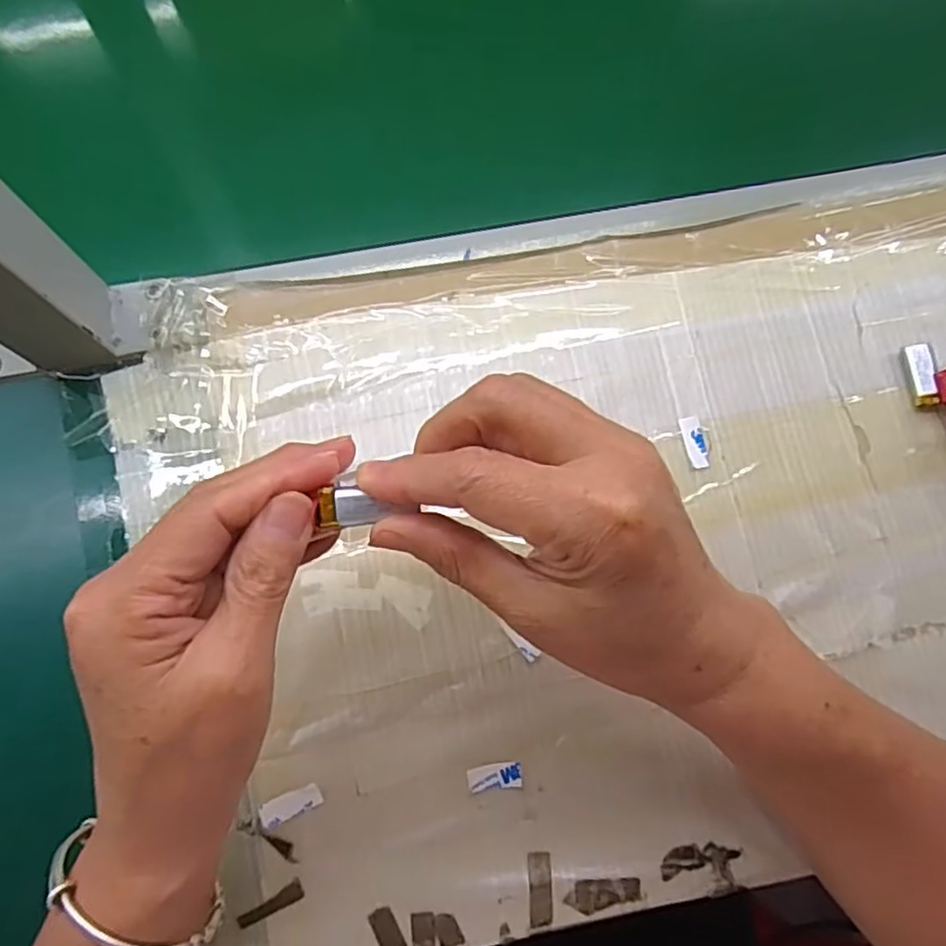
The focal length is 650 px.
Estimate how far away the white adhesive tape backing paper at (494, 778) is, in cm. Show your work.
Edges: (467, 781), (522, 774)
Actual span ≈ 2.5 cm
Span in the image = sqrt((522 - 467)^2 + (781 - 774)^2) = 55 px
Distance = focal length * actual span / span in the image = 650 * 2.5 / 55 = 29.5 cm
